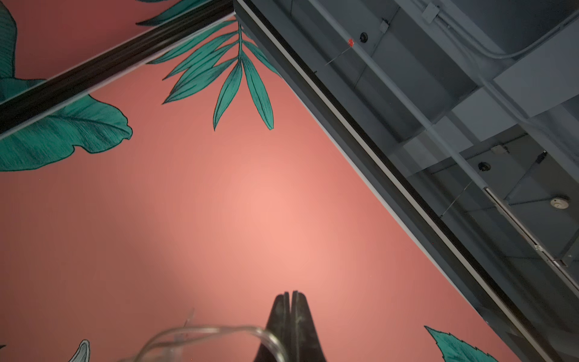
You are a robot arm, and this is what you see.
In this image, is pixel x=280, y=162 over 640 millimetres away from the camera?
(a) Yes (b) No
(b)
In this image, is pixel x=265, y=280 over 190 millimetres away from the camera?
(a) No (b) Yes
(b)
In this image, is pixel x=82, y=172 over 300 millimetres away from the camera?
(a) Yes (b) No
(a)
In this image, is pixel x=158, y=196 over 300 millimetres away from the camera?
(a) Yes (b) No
(a)
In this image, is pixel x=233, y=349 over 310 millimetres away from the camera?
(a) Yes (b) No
(a)
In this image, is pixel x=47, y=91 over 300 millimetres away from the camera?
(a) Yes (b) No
(a)
